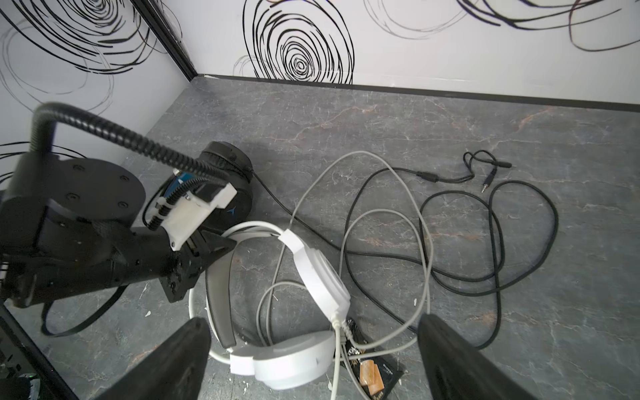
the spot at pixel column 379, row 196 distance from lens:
389 millimeters
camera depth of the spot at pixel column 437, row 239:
335 millimeters
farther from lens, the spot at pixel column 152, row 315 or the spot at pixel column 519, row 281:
The spot at pixel column 152, row 315
